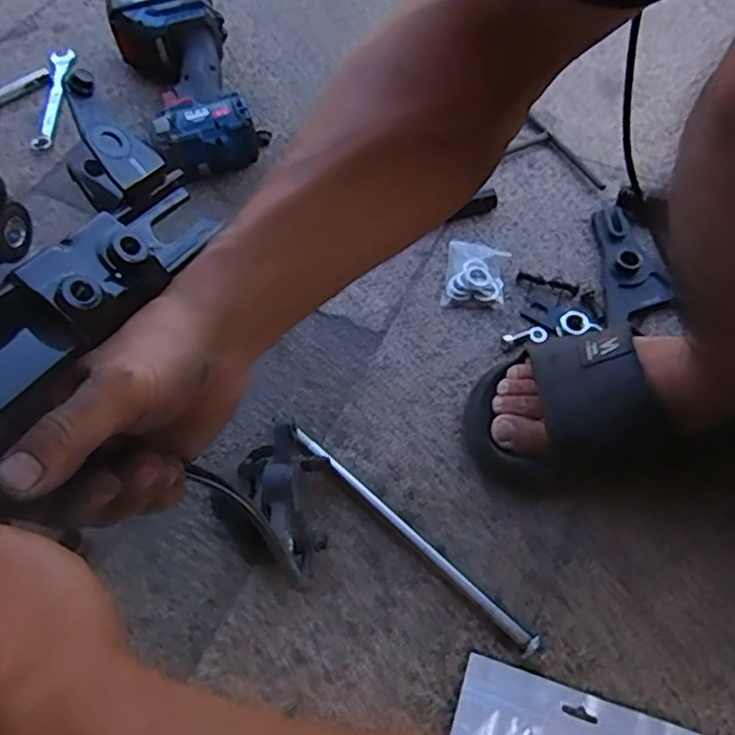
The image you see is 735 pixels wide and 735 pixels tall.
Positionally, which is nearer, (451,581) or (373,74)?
(373,74)

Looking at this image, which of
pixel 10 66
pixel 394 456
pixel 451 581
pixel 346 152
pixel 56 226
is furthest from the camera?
pixel 10 66

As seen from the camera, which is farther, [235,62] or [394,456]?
[235,62]

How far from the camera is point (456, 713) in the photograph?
1.409 feet

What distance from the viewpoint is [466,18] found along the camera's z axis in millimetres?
293

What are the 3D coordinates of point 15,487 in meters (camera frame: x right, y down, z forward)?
(-0.131, 0.044, 0.241)

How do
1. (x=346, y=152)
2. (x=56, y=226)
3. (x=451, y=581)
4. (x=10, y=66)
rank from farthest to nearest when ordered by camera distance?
(x=10, y=66) > (x=56, y=226) > (x=451, y=581) > (x=346, y=152)

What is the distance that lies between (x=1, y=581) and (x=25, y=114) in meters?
0.68

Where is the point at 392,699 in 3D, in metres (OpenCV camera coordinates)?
(0.017, 0.224, 0.438)

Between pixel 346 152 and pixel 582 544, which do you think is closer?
pixel 346 152

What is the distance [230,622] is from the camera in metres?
0.46

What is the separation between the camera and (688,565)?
1.558ft

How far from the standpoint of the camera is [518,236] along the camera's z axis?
2.064ft

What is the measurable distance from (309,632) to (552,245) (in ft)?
1.36

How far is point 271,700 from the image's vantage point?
1.418ft

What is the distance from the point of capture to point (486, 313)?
23.24 inches

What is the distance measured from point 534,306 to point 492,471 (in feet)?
0.54

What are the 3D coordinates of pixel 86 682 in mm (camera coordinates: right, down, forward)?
(-80, 89, 183)

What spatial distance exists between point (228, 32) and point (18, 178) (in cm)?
30.9

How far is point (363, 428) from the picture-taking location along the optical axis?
0.54 meters

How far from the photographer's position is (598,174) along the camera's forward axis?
676 millimetres

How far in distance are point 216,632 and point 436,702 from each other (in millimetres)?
158

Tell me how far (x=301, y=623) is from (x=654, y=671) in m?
0.24
